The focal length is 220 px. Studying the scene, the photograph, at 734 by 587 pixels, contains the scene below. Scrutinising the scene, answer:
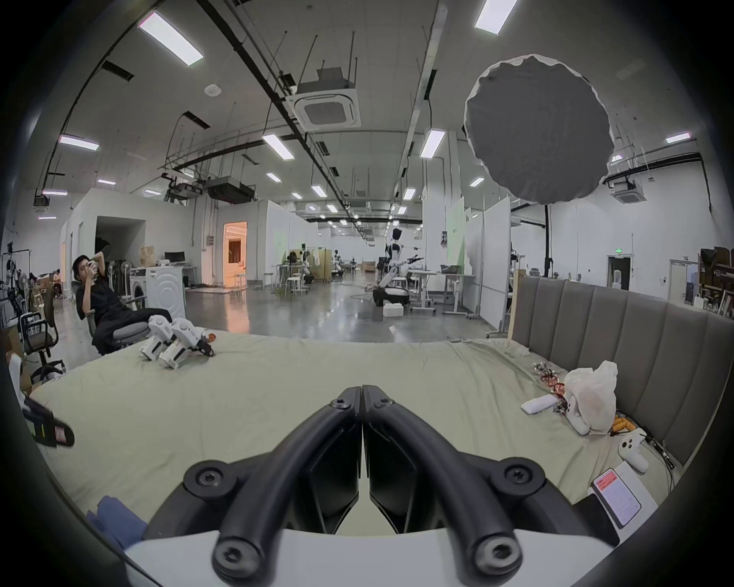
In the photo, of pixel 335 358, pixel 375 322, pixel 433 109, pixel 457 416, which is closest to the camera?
pixel 457 416

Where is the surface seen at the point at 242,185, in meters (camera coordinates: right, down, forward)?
(-4.009, -3.508, 5.681)

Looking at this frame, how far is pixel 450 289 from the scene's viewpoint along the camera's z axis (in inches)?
195.02

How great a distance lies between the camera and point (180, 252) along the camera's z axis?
17.176 feet

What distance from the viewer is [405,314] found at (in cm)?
360.4

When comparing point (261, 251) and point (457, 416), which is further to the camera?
point (261, 251)

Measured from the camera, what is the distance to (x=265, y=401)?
0.51 m

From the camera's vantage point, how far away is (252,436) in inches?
14.60

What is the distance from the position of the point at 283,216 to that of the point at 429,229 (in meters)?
4.89

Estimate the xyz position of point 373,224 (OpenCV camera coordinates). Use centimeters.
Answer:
(20.8, -236.4, 708.5)

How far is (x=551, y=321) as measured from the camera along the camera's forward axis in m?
0.69

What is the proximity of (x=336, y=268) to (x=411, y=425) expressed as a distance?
23.295 feet

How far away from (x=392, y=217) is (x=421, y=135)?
2959 mm

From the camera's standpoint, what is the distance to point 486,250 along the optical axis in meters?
2.94

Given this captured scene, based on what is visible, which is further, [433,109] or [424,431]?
[433,109]

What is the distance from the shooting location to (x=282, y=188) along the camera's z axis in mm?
6891

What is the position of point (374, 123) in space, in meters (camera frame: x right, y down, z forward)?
(0.189, -4.682, 4.755)

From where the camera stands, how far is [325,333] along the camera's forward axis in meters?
2.69

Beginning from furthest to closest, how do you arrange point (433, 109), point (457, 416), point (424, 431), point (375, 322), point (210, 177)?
1. point (210, 177)
2. point (433, 109)
3. point (375, 322)
4. point (457, 416)
5. point (424, 431)

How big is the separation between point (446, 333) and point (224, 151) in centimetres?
605.2

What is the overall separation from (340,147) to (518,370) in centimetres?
742.4

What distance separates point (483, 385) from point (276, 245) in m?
7.33

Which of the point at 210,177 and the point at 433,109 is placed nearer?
the point at 433,109
